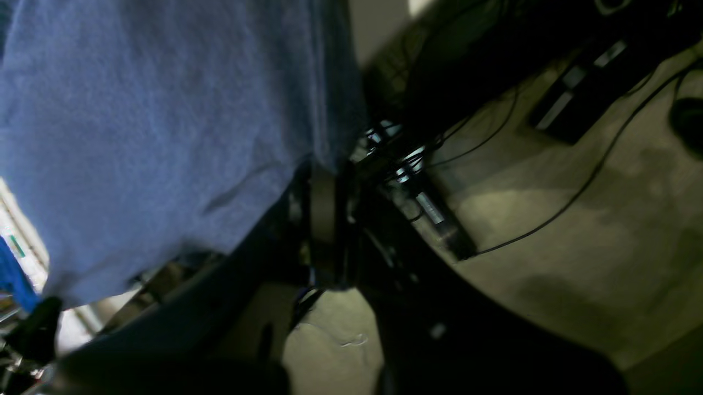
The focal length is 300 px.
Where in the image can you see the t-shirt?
(165,110)

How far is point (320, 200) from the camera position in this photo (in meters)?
0.090

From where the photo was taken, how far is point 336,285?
0.315 feet

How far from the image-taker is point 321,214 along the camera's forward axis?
0.090 metres
